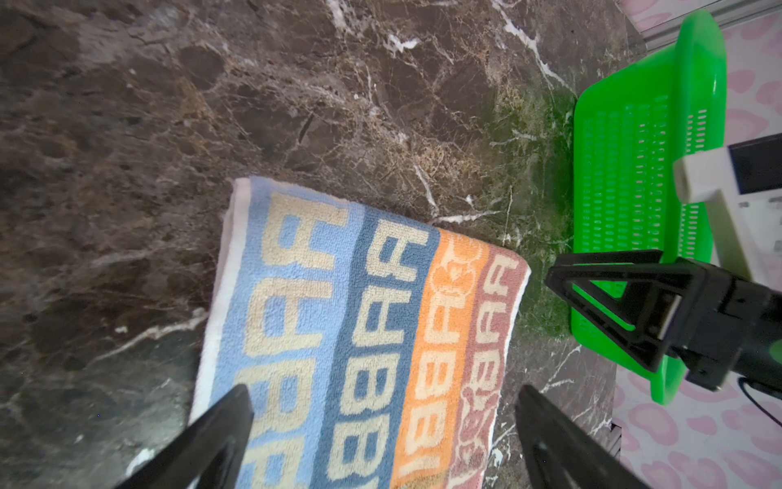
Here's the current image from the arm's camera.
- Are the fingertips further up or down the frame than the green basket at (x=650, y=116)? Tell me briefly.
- The fingertips are further down in the frame.
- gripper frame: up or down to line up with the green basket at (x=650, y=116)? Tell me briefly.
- It's up.
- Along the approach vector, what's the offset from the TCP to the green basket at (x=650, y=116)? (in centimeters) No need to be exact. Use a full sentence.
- Ignoring sideways offset, the green basket at (x=650, y=116) is ahead of the fingertips along the gripper's pointing direction by 20 centimeters.
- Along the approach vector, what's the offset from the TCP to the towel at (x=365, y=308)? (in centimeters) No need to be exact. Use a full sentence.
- Ignoring sideways offset, the towel at (x=365, y=308) is ahead of the fingertips along the gripper's pointing direction by 7 centimeters.
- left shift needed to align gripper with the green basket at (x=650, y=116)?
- no
